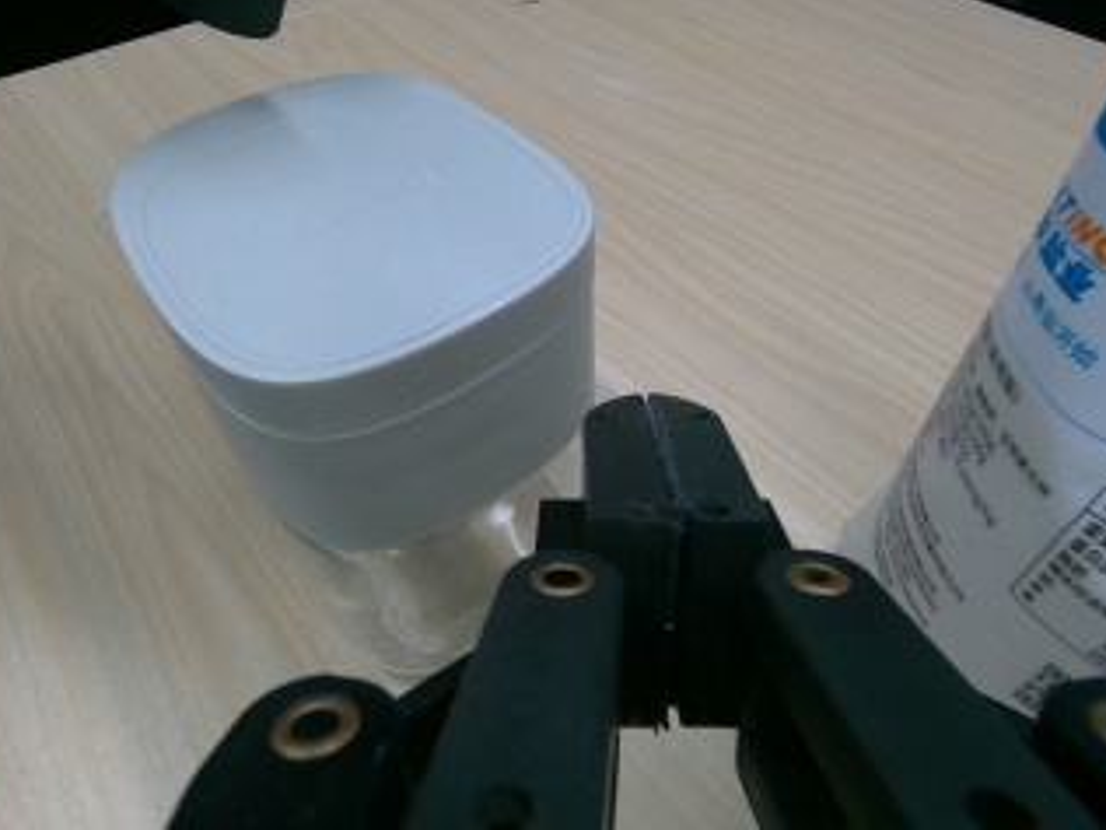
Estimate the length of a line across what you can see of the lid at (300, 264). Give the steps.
True size: about 7.2 cm
Endpoints: (171, 329), (534, 148)
Apparent size = sqrt((534 - 171)^2 + (329 - 148)^2) = 406 px
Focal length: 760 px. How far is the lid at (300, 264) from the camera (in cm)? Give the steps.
Distance from the camera = focal length * true size / apparent size = 760 * 7.2 / 406 = 13.5 cm
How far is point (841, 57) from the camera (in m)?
0.420
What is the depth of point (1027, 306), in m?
0.101
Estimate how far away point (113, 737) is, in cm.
18.5
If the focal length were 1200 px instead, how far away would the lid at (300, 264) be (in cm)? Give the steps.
Distance from the camera = focal length * true size / apparent size = 1200 * 7.2 / 406 = 21.3 cm
